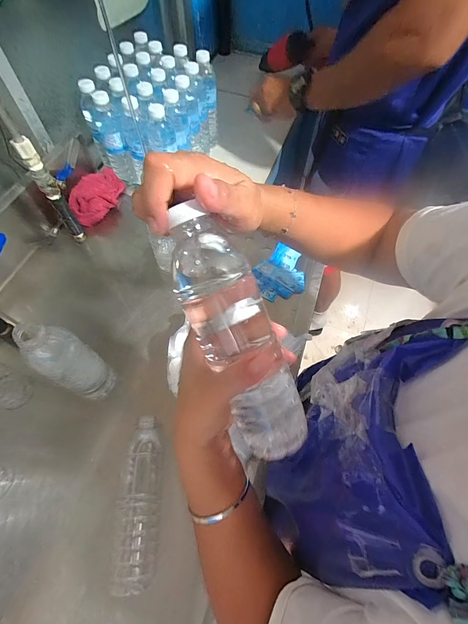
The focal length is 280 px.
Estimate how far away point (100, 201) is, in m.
0.609
